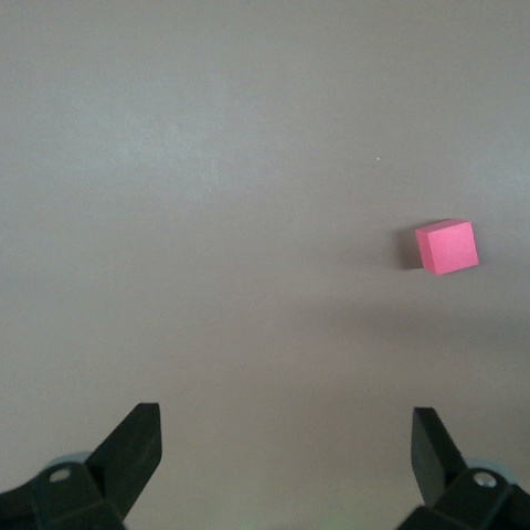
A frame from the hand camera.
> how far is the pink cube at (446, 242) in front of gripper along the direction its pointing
0.406 m
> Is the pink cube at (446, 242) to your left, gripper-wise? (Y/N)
N
